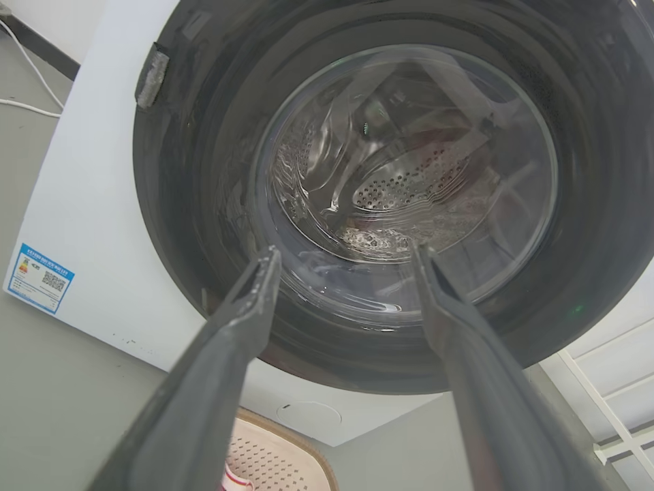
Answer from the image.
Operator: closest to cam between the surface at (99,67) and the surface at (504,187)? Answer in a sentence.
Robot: Of the surface at (504,187) and the surface at (99,67), the one nearer the lens is the surface at (99,67).
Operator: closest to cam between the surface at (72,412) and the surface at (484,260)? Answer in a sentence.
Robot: Of the surface at (484,260) and the surface at (72,412), the one nearer the lens is the surface at (484,260).
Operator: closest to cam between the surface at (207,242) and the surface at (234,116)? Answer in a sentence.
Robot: Of the surface at (234,116) and the surface at (207,242), the one nearer the lens is the surface at (234,116).
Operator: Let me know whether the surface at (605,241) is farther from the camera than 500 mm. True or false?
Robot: false
